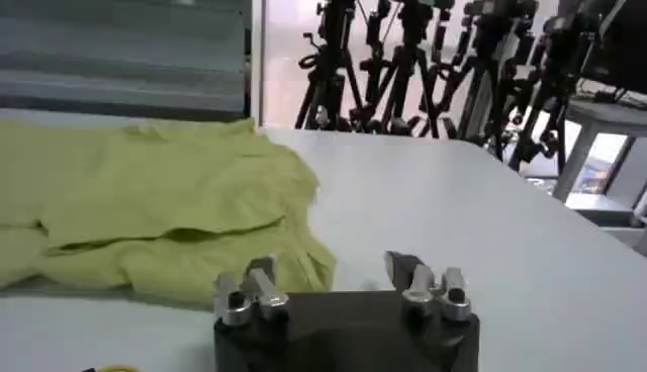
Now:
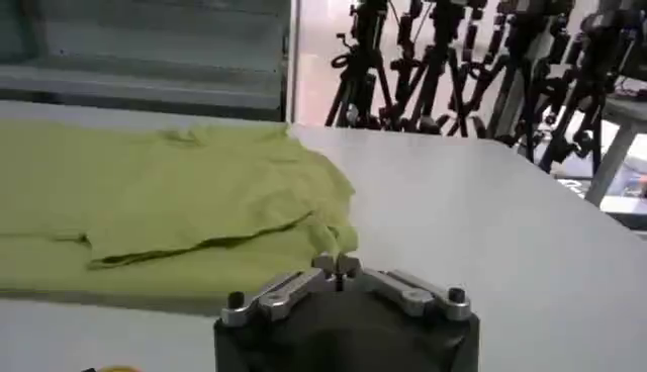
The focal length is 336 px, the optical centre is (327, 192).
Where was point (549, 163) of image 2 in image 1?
[517, 163]
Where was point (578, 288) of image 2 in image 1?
[571, 306]
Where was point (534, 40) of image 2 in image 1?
[500, 42]
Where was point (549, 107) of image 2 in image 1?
[516, 108]
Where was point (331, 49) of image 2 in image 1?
[298, 48]
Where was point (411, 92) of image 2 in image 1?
[382, 93]
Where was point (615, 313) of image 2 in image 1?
[613, 335]
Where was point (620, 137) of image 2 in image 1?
[582, 137]
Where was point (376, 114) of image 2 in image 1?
[346, 116]
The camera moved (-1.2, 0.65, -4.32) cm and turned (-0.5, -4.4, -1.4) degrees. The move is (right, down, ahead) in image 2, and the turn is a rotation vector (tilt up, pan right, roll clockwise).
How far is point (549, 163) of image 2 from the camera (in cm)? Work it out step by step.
Same point in image 1: (517, 163)
Lens distortion: small
Corrected for the turn = (517, 163) rotated by (0.5, 4.4, 1.4) degrees = (554, 164)
Parallax in x = 554 − 549 = 5 px, too small to triangulate
Estimated depth ≈ 124.8 cm
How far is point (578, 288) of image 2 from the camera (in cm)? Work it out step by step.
Same point in image 1: (571, 306)
Lens distortion: small
Corrected for the turn = (571, 306) rotated by (0.5, 4.4, 1.4) degrees = (609, 316)
Parallax in x = 609 − 578 = 31 px
Pixels from centre = 609 − 327 = 282 px
Depth = (focal length × move right − pixels from centre × move ahead) ÷ parallax = (336 × (-1.2) − 282 × (-4.32)) ÷ 31 = (-403.2 − (-1218.24)) ÷ 31 = 815.04 ÷ 31 = 26.3 cm
